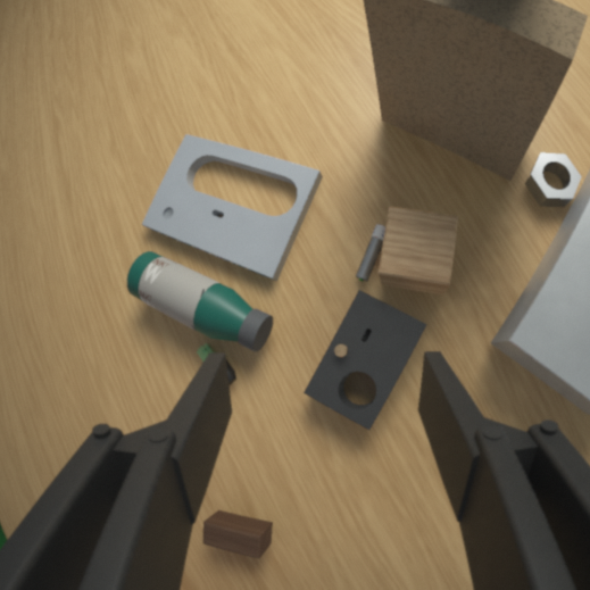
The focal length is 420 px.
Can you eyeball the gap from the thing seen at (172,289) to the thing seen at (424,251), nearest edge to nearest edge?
About 84mm
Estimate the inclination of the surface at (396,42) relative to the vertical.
About 0 degrees
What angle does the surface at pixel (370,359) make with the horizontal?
About 0 degrees
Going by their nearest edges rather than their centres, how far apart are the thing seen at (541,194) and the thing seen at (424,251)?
About 78mm
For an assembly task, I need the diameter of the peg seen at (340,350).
About 8mm
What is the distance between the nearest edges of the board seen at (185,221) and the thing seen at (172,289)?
About 19mm
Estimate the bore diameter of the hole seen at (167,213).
About 12mm
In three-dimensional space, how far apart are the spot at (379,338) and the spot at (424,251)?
About 67mm
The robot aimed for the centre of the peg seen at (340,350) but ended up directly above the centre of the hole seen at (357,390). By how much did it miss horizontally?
About 30mm
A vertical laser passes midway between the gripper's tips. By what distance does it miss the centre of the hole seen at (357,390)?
About 16mm
